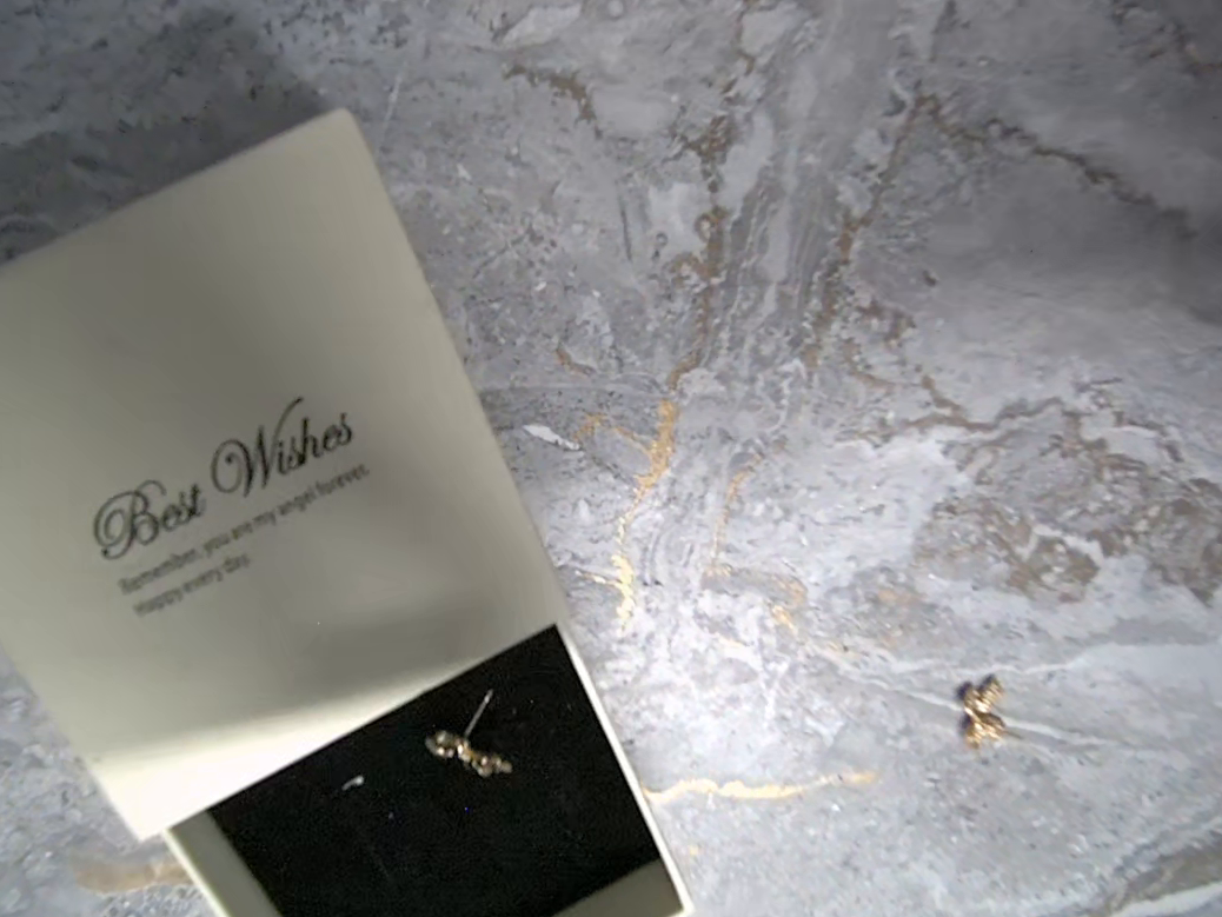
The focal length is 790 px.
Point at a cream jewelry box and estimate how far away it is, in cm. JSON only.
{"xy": [199, 444], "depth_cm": 11.5}
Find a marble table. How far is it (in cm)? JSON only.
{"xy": [1179, 356], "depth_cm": 18.2}
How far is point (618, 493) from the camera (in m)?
0.17
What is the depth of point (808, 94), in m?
0.15
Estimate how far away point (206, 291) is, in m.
0.11
